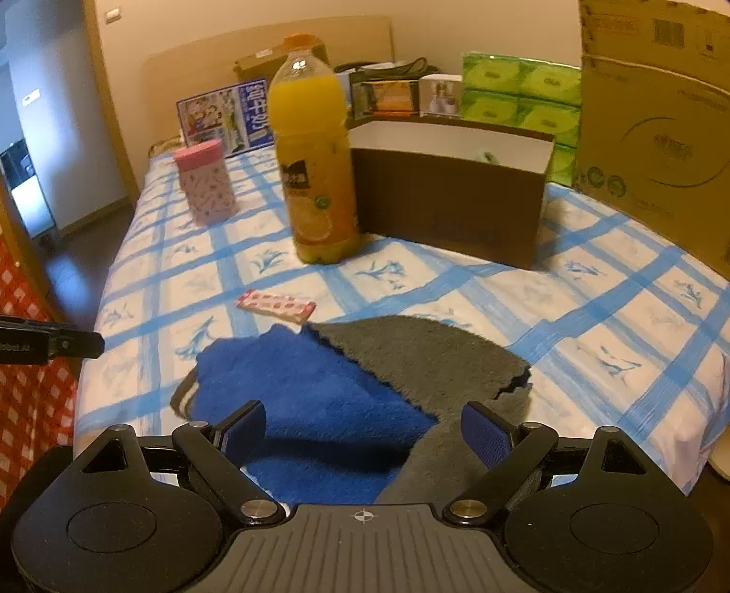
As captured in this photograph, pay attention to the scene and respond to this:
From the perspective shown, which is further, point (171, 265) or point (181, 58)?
point (181, 58)

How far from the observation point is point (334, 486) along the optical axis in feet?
0.617

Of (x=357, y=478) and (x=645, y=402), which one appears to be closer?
(x=357, y=478)

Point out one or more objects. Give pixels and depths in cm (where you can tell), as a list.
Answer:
- dark brown open box [450,199]: 38.5 cm
- grey towel [436,362]
- orange juice bottle [316,156]: 35.7 cm
- tall cardboard box [660,147]
- blue towel [312,405]: 20.5 cm

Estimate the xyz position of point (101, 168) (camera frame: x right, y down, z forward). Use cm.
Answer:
(-212.3, -107.8, 217.4)

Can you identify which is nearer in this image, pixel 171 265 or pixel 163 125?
pixel 171 265

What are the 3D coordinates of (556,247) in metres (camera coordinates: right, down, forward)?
(0.252, -0.068, 0.420)

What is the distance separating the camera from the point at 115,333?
0.357 meters

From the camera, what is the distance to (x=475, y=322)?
1.054ft

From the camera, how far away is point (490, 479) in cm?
6.9

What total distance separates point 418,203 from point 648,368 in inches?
12.12

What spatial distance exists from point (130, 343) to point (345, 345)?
269 mm

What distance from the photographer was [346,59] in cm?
163.9

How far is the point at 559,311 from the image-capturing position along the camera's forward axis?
1.058ft

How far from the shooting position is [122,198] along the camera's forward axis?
2402 mm

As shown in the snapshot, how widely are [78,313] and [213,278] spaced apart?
5.550ft

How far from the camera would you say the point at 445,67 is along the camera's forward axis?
4.712 feet

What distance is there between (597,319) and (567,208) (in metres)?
0.281
